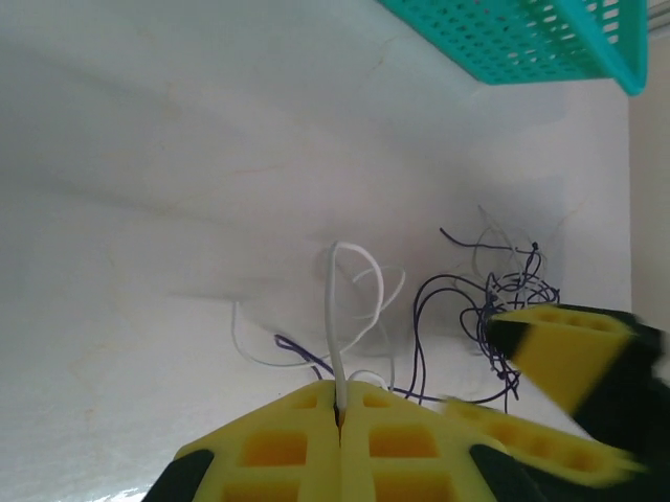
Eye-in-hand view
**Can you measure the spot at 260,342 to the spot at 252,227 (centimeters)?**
Approx. 5.5 cm.

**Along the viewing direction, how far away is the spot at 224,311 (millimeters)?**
Approx. 186 mm.

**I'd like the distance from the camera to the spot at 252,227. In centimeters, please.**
Approx. 19.7 cm.

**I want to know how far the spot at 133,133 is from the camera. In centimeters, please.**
Approx. 16.3 cm.

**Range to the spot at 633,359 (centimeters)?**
Approx. 18.4 cm.

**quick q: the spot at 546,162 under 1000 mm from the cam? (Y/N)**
Y.

